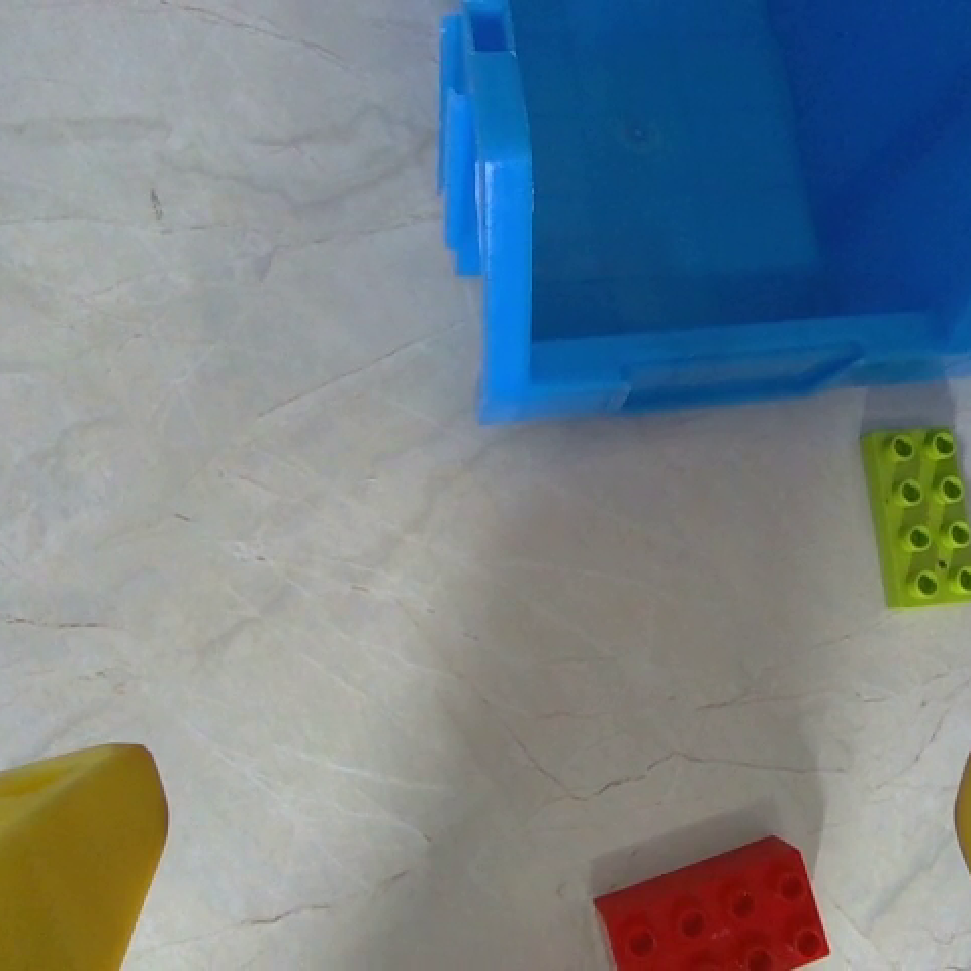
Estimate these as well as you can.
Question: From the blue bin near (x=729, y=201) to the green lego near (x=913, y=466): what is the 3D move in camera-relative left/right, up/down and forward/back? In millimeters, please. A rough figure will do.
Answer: right 62 / down 101 / back 17

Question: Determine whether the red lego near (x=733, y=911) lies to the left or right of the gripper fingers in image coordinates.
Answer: right

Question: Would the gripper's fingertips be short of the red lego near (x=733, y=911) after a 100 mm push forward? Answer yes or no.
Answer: No.

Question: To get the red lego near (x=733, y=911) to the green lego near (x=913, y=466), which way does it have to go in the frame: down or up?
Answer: up

